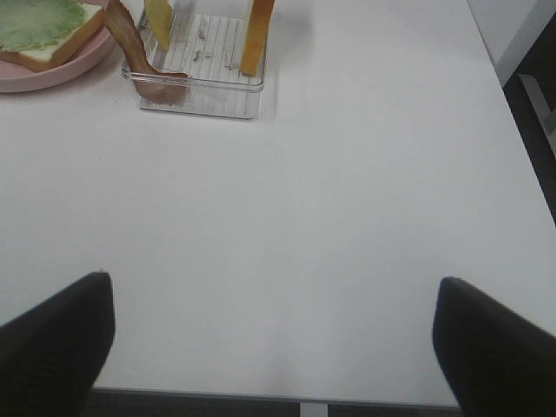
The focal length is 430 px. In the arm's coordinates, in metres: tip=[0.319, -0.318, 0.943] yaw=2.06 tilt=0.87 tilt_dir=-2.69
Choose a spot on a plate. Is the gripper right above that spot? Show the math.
Plate: at (18, 78)
Going straight down, the gripper lands at: (255, 384)
Error right in the picture ≈ -0.226 m
Error up in the picture ≈ 0.262 m
Picture right, in the arm's axes = (cos(yaw), sin(yaw)) = (cos(2.06), sin(2.06)) = (-0.470, 0.883)
Picture up, in the arm's axes = (-sin(yaw), cos(yaw)) = (-0.883, -0.470)
Move = error right × picture right + error up × picture up = -0.226 × (-0.470, 0.883) + 0.262 × (-0.883, -0.470) = (-0.125, -0.323) m
Goal = tip + move = (0.319, -0.318) + (-0.125, -0.323) = (0.194, -0.641) m
Distance to move = √((-0.125)² + (-0.323)²) = 0.346 m
Lined up (within 0.02 m)? 0.346 ≥ 0.02, so no
